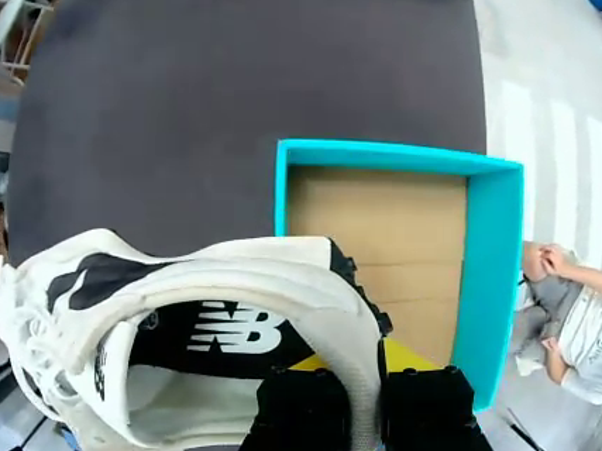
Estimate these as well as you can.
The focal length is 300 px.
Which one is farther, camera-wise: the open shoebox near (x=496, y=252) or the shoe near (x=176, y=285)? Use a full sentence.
Between the shoe near (x=176, y=285) and the open shoebox near (x=496, y=252), the one that lies farther from the camera is the open shoebox.
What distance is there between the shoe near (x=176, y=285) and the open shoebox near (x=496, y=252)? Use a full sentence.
The straight-line distance between the shoe near (x=176, y=285) and the open shoebox near (x=496, y=252) is 15.7 inches.
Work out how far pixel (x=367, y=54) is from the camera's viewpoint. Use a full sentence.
From the lens, pixel (x=367, y=54) is about 16.2 inches away.
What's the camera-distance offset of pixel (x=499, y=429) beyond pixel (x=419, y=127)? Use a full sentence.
Pixel (x=499, y=429) sits deeper in the scene than pixel (x=419, y=127), by 38.0 inches.
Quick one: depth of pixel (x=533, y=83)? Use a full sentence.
The estimated depth of pixel (x=533, y=83) from the camera is 47.1 inches.
